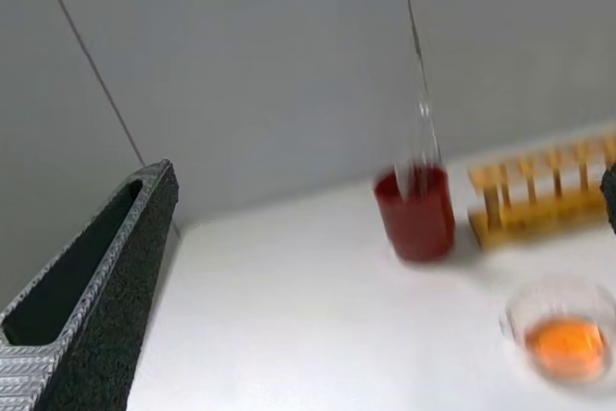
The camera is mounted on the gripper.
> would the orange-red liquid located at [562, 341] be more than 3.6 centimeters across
yes
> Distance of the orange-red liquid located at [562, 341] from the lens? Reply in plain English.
It's roughly 46.1 centimeters from the lens.
